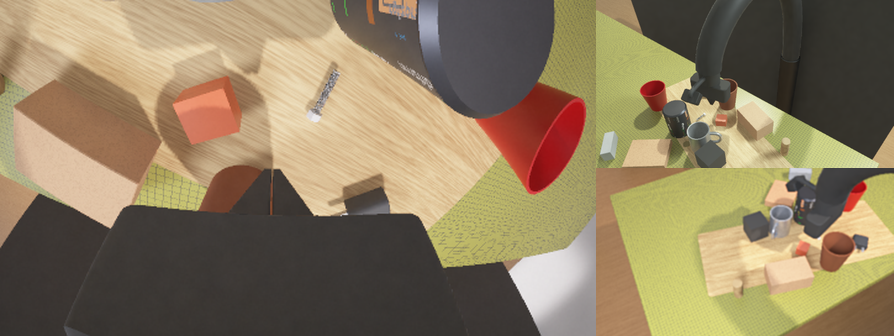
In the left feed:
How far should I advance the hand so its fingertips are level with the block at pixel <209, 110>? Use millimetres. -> 31
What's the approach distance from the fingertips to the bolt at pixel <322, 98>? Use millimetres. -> 55
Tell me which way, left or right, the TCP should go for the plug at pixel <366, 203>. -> right
